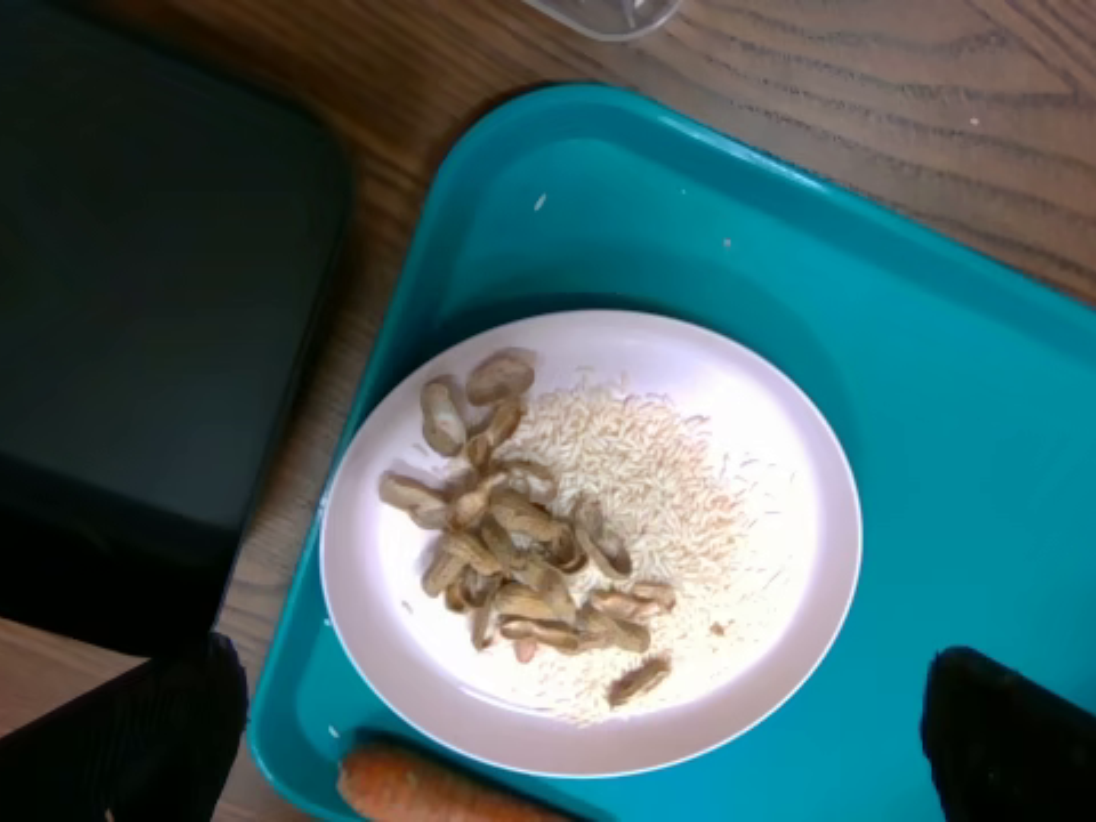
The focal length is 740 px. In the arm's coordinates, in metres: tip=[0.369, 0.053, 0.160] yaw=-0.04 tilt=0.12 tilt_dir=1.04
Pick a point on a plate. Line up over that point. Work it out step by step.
Plate: pixel (672, 361)
Where the gripper would land: (558, 349)
Offset right in the image ≈ 0.038 m
Offset up in the image ≈ -0.004 m
Image right, in the arm's axes = (cos(yaw), sin(yaw)) = (cos(-0.04), sin(-0.04)) = (0.999, -0.040)
Image up, in the arm's axes = (-sin(yaw), cos(yaw)) = (0.040, 0.999)
Move = offset right · image right + offset up · image up = 0.038 · (0.999, -0.040) + (-0.004) · (0.040, 0.999) = (0.038, -0.006) m
Goal = tip + move = (0.369, 0.053) + (0.038, -0.006) = (0.407, 0.047) m
Length of the move = √(0.038² + (-0.006)²) = 0.038 m
Lined up before the move (within 0.02 m)? 0.038 ≥ 0.02, so no
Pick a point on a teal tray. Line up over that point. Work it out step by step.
Teal tray: pixel (1083, 471)
Where the gripper would land: (558, 349)
Offset right in the image ≈ 0.195 m
Offset up in the image ≈ -0.049 m
Image right, in the arm's axes = (cos(yaw), sin(yaw)) = (cos(-0.04), sin(-0.04)) = (0.999, -0.040)
Image up, in the arm's axes = (-sin(yaw), cos(yaw)) = (0.040, 0.999)
Move = offset right · image right + offset up · image up = 0.195 · (0.999, -0.040) + (-0.049) · (0.040, 0.999) = (0.193, -0.057) m
Goal = tip + move = (0.369, 0.053) + (0.193, -0.057) = (0.562, -0.004) m
Length of the move = √(0.193² + (-0.057)²) = 0.201 m
Lined up before the move (within 0.02 m)? 0.201 ≥ 0.02, so no
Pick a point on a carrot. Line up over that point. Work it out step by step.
Carrot: pixel (398, 786)
Where the gripper would land: (558, 349)
Offset right in the image ≈ -0.065 m
Offset up in the image ≈ -0.176 m
Image right, in the arm's axes = (cos(yaw), sin(yaw)) = (cos(-0.04), sin(-0.04)) = (0.999, -0.040)
Image up, in the arm's axes = (-sin(yaw), cos(yaw)) = (0.040, 0.999)
Move = offset right · image right + offset up · image up = -0.065 · (0.999, -0.040) + (-0.176) · (0.040, 0.999) = (-0.072, -0.173) m
Goal = tip + move = (0.369, 0.053) + (-0.072, -0.173) = (0.297, -0.120) m
Length of the move = √((-0.072)² + (-0.173)²) = 0.187 m
Lined up before the move (within 0.02 m)? 0.187 ≥ 0.02, so no
